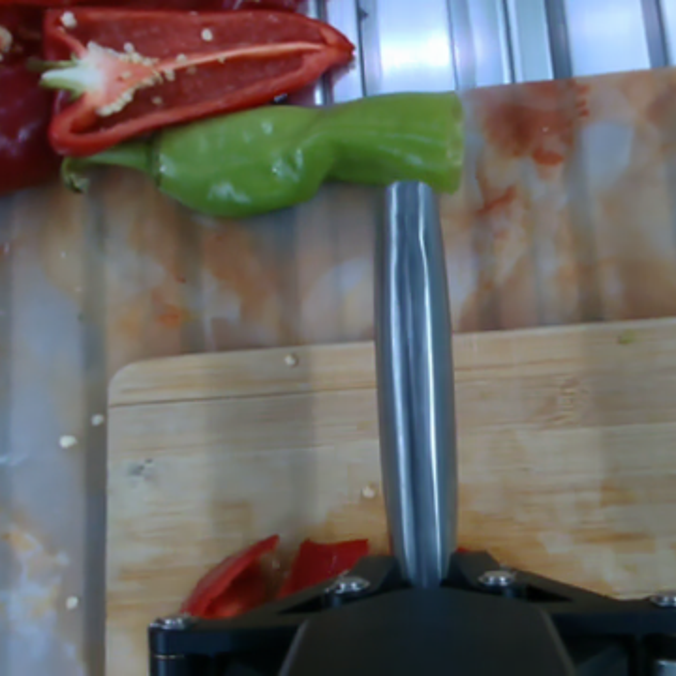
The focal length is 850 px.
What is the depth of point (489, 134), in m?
0.351
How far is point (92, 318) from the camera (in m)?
0.350
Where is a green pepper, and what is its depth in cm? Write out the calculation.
Pixel: (243, 166)
Opposite edges: (68, 185), (461, 136)
Size in pixels = sqrt((461 - 68)^2 + (185 - 136)^2) = 396 px
Real size ≈ 15.2 cm
Distance = focal length * real size / size in pixels = 850 * 15.2 / 396 = 32.6 cm
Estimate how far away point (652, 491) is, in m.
0.302
